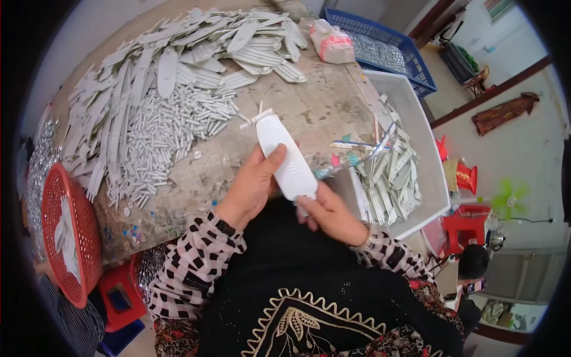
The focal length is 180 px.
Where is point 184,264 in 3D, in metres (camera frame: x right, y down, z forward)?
(-0.160, 0.118, 0.199)

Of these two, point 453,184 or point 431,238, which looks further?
point 431,238

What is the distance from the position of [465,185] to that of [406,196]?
1.018m

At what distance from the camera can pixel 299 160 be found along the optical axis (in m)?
0.268

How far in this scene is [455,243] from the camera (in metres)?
1.195

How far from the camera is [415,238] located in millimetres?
1293

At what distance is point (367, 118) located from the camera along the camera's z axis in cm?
43.5

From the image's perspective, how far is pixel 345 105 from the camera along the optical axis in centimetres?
42.9

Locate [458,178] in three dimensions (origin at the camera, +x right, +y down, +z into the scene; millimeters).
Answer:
(1507, -10, 1227)

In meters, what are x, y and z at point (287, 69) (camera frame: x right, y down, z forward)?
(-0.027, -0.285, 0.409)

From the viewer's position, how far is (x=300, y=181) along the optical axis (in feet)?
0.910

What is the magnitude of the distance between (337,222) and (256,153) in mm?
161

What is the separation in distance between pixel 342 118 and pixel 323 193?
0.734 feet

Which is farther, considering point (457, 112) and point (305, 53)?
point (457, 112)

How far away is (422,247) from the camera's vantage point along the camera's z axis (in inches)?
51.13

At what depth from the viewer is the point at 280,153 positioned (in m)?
0.247

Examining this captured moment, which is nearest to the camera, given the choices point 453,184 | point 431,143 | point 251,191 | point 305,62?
point 251,191

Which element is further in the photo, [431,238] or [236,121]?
[431,238]

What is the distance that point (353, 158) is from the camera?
0.405m

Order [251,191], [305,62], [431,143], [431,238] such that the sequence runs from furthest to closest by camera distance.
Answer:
[431,238] > [431,143] > [305,62] > [251,191]

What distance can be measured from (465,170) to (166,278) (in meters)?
2.035

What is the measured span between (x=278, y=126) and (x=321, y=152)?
15.6cm

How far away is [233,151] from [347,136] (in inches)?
10.15
